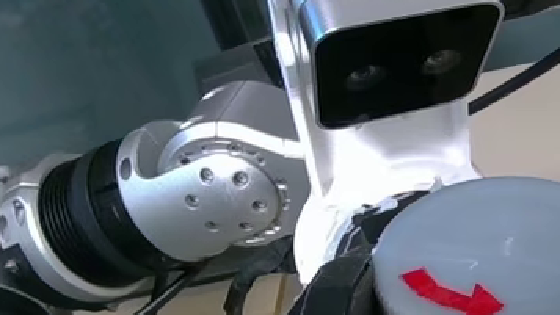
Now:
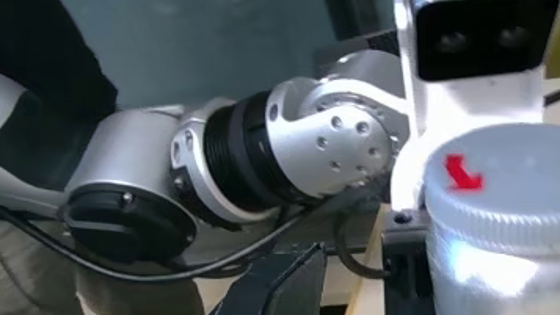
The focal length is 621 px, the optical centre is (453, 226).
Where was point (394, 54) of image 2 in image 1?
[278, 86]
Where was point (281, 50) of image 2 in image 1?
[157, 63]
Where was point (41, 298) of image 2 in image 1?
out of view
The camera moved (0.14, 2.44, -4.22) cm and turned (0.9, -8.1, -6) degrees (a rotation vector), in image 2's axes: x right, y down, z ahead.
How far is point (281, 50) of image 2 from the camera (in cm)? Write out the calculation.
Same point in image 1: (157, 63)
Lens distortion: small
With the camera's turn undone = (157, 63) rotated by (-0.9, 8.1, 6) degrees = (276, 58)
Shift in y = 58 - 50 = 8 px, too small to triangulate
Depth by eye ~ 125.3 cm
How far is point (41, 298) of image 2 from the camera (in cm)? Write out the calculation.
Same point in image 1: out of view, so can't triangulate
Depth by eye ~ 70.8 cm
